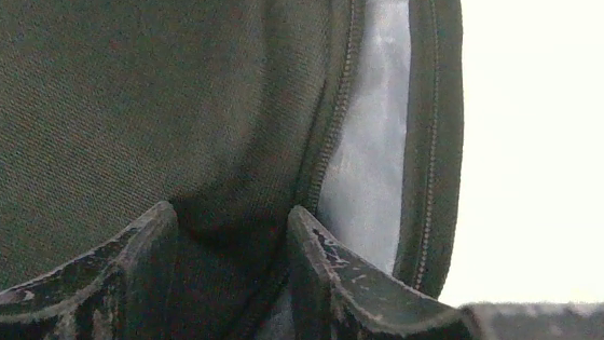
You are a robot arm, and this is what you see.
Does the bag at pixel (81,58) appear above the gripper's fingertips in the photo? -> yes
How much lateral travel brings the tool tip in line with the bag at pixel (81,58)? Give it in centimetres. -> left: 4.8 cm
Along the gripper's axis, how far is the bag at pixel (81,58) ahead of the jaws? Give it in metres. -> about 0.036 m
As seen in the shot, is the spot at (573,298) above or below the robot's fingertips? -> below
